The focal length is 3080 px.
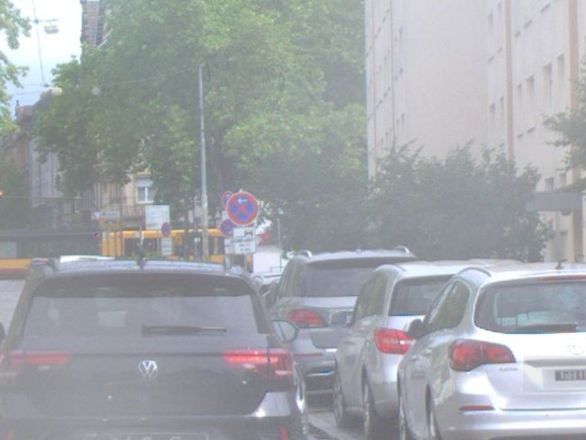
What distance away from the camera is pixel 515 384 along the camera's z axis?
1992 centimetres

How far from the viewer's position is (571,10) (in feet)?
251

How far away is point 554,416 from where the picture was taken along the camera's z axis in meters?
19.9

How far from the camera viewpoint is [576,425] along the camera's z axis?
780 inches

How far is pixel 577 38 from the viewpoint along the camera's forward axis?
7483 cm

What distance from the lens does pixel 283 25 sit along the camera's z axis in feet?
181
